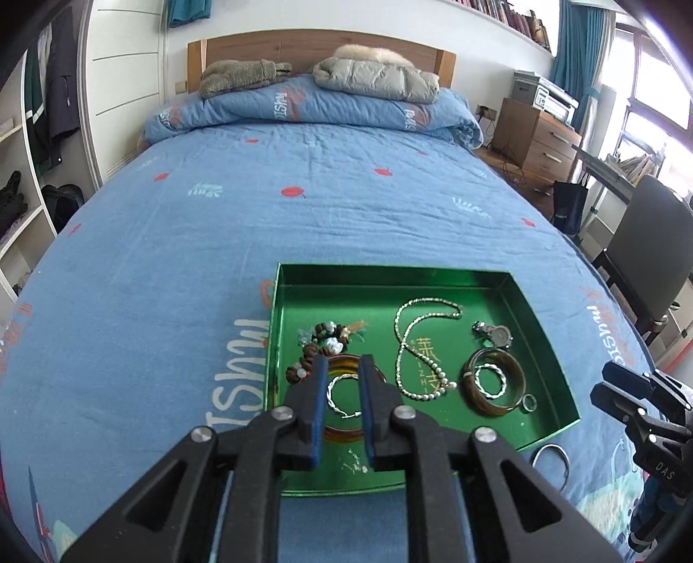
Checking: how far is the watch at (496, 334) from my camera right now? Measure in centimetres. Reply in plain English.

The depth of the watch at (496, 334) is 25.5 centimetres.

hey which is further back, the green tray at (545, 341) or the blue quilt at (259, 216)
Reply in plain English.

Comparing the green tray at (545, 341) with the blue quilt at (259, 216), the object at greater depth is the blue quilt.

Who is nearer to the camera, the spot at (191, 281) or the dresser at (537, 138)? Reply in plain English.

Of the spot at (191, 281) and the dresser at (537, 138), the camera is closer to the spot at (191, 281).

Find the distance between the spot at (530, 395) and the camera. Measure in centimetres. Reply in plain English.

The range from the camera to the spot at (530, 395) is 22.0 centimetres.

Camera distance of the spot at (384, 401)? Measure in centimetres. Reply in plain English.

The range from the camera to the spot at (384, 401) is 8.4 centimetres.

